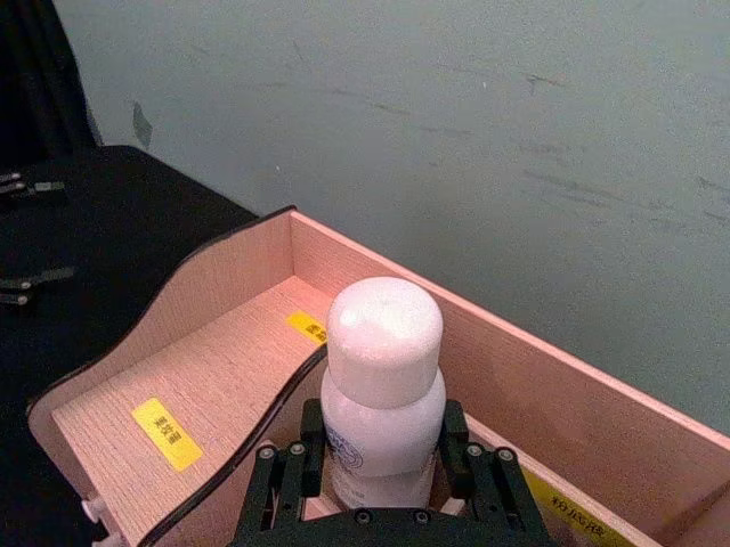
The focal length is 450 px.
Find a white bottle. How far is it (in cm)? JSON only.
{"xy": [383, 392], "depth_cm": 12.6}
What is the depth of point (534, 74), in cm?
27.7
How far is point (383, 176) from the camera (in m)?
0.403
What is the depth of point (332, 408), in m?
0.140
